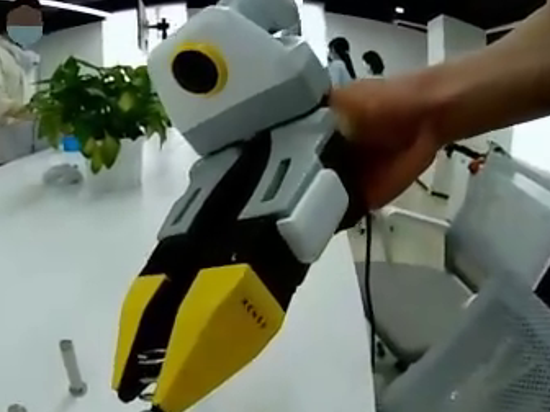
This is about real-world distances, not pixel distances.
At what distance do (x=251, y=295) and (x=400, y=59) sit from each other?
5.84 metres

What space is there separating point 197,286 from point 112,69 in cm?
73.6

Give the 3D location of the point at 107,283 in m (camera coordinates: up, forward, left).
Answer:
(-0.097, 0.396, 0.213)

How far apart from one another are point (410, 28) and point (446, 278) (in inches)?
204.49

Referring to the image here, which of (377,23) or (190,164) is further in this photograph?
(377,23)

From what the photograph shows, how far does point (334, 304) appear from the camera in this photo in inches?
16.78

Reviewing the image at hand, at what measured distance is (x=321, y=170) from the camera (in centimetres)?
12.4

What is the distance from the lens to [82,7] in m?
4.60

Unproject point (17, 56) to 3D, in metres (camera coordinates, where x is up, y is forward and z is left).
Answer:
(0.782, 1.179, 1.092)

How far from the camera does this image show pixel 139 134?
29.18 inches

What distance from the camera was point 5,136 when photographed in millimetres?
1142

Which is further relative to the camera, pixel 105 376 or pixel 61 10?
pixel 61 10

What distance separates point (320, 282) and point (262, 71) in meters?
0.38

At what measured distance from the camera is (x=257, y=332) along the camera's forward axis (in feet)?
0.32

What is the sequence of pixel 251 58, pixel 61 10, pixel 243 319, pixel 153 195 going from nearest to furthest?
pixel 243 319 < pixel 251 58 < pixel 153 195 < pixel 61 10

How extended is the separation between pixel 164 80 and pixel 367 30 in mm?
5809

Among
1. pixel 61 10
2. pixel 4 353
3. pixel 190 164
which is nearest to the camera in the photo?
pixel 4 353

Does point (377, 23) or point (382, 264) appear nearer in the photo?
point (382, 264)

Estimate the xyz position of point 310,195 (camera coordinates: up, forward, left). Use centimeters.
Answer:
(0.4, 11.5, -1.2)

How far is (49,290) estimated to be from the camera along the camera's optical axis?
0.36 m

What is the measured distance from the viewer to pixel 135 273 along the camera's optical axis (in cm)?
42.8

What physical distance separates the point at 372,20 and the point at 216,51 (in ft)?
19.51

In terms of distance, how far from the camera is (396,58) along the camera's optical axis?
4.98m
